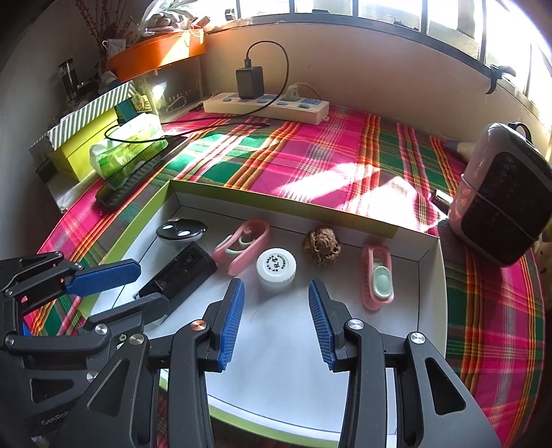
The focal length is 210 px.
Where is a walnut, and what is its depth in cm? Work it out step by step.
Position in the image: (321, 246)
Edge pixels: (312, 230), (330, 263)
Apparent size = sqrt((330 - 312)^2 + (263 - 230)^2) = 38 px
Real size ≈ 2.7 cm
Distance = focal length * real size / apparent size = 210 * 2.7 / 38 = 14.9 cm
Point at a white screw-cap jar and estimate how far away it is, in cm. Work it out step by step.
Position in the image: (276, 264)
Edge pixels: (272, 248), (282, 291)
Apparent size = sqrt((282 - 272)^2 + (291 - 248)^2) = 44 px
Real size ≈ 3.1 cm
Distance = focal length * real size / apparent size = 210 * 3.1 / 44 = 14.8 cm
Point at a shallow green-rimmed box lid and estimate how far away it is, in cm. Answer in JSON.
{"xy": [428, 276], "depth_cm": 12.9}
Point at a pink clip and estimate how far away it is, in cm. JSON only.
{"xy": [242, 246], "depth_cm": 15.7}
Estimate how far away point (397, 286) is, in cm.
14.1
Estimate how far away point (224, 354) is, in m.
0.070
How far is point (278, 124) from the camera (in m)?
0.319
